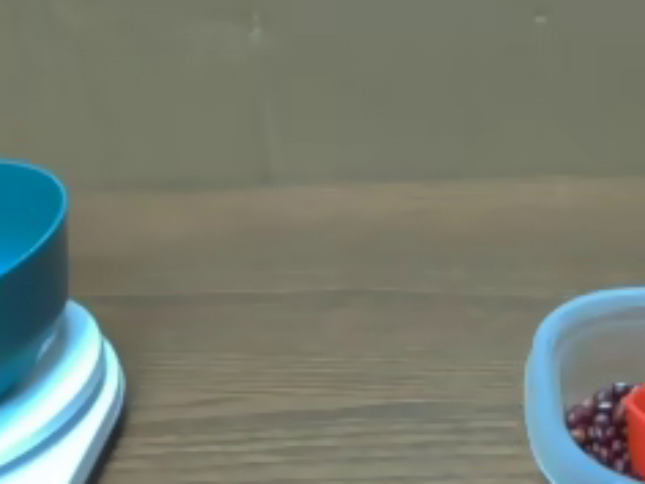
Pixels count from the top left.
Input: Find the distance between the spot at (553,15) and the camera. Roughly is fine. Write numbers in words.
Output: Fifty-six centimetres.
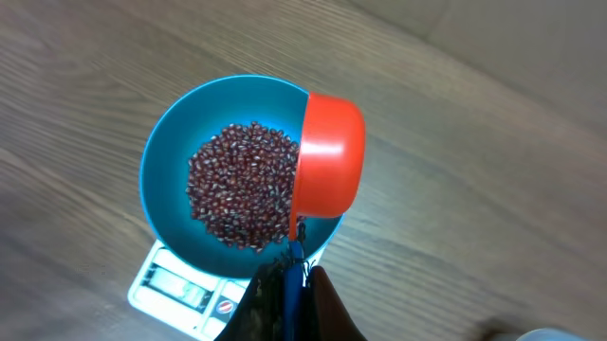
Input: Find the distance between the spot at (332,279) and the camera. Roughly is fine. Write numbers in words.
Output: Thirty-three centimetres.
